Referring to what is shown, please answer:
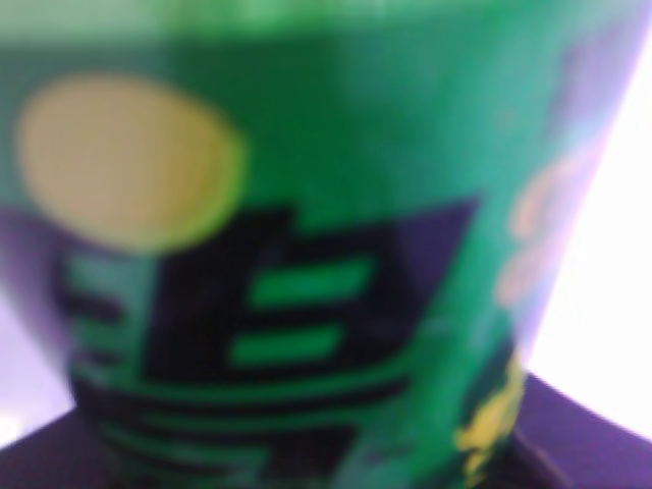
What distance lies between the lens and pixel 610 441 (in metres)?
0.063

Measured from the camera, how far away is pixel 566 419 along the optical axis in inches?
2.72

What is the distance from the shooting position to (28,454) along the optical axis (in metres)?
0.062

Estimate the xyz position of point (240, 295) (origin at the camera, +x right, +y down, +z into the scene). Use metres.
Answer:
(-0.010, 0.008, 0.055)

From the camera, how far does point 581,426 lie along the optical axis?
0.067m

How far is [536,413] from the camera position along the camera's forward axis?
71 mm

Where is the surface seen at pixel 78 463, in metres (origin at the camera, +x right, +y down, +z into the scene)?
(-0.030, 0.028, 0.060)

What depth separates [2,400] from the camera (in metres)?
0.192

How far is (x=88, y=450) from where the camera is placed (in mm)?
63

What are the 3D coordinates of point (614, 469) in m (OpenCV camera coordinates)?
(0.032, 0.027, 0.057)

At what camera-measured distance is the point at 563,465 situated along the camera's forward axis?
58 millimetres

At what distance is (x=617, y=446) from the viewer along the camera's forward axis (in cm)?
6.2
